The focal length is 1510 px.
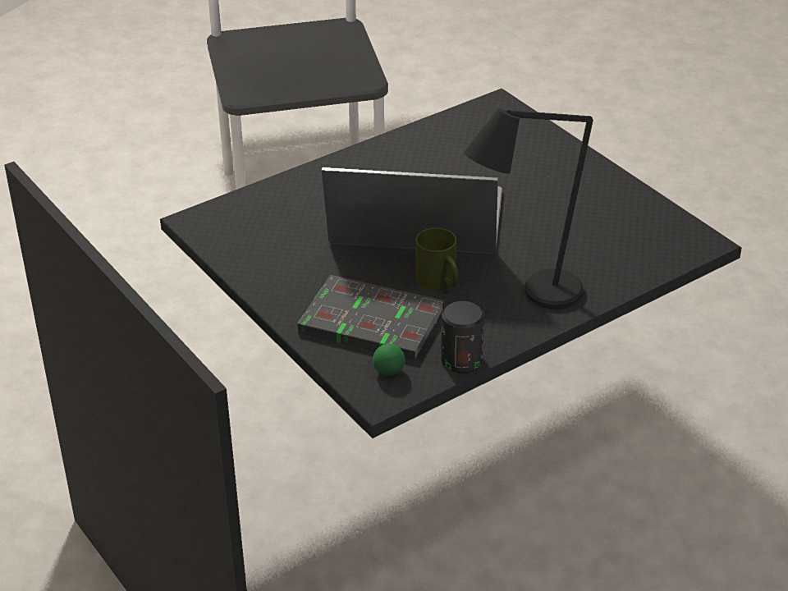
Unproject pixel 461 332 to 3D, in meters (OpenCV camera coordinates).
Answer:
(0.117, 0.065, 2.624)

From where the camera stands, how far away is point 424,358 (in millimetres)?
2718

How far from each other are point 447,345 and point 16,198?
0.85 meters

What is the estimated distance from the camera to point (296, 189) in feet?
10.31

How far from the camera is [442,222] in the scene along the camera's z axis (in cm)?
290.4

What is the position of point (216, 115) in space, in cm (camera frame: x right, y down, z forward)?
(-55.6, -56.3, 473.2)

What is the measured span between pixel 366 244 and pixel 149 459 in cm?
61.1

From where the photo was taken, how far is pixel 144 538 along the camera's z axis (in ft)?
9.64

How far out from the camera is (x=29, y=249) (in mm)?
2867

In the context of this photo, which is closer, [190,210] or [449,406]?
[190,210]

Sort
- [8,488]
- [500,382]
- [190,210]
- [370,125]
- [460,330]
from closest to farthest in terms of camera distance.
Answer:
[460,330], [190,210], [8,488], [500,382], [370,125]

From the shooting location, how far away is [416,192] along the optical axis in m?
2.85

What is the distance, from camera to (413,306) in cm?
279.9

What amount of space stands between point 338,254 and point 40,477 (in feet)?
3.32

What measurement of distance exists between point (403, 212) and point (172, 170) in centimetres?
174.7

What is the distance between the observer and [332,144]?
4593mm

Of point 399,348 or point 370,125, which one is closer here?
point 399,348

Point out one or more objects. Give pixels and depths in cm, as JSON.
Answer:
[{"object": "mug", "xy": [436, 259], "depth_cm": 282.6}, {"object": "can", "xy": [462, 336], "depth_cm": 263.0}]
